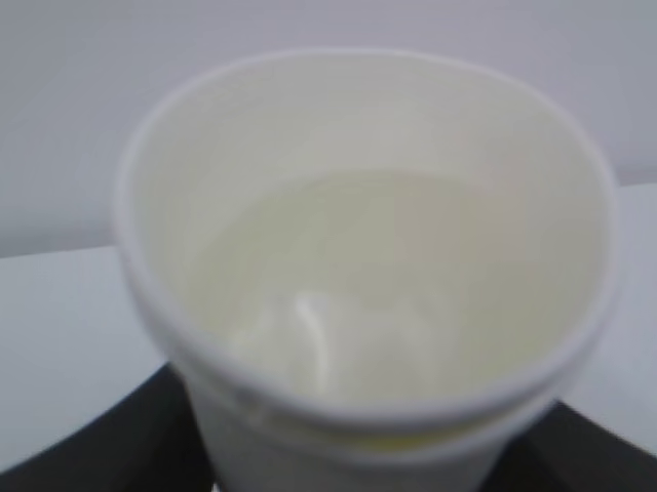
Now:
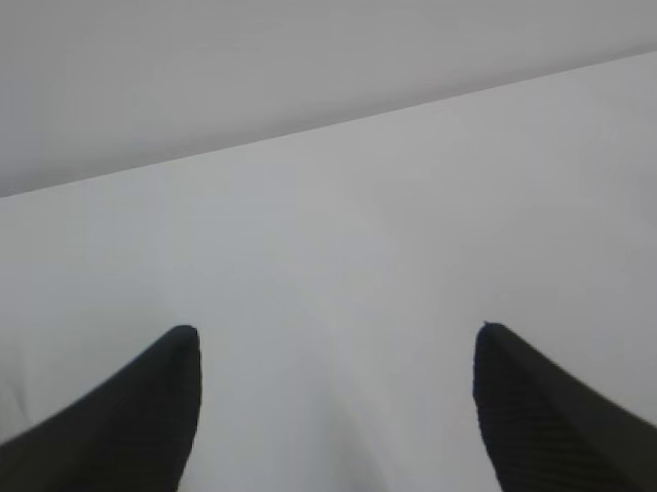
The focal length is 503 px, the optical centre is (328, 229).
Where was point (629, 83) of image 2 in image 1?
out of view
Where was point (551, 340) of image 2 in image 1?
out of view
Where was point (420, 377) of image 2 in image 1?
out of view
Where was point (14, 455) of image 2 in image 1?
on the gripper
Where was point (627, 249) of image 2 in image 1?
out of view
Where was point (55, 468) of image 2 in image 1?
on the gripper
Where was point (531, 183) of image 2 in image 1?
out of view
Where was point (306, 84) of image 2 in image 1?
[635, 143]
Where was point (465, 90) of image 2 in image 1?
out of view
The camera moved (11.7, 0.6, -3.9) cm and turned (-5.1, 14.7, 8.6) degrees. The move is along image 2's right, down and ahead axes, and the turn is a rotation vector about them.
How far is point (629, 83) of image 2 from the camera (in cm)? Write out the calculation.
Same point in image 1: out of view, so can't triangulate
Depth by eye ≈ 47.2 cm
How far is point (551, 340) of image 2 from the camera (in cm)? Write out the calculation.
Same point in image 1: out of view, so can't triangulate
Depth by eye ≈ 23.2 cm
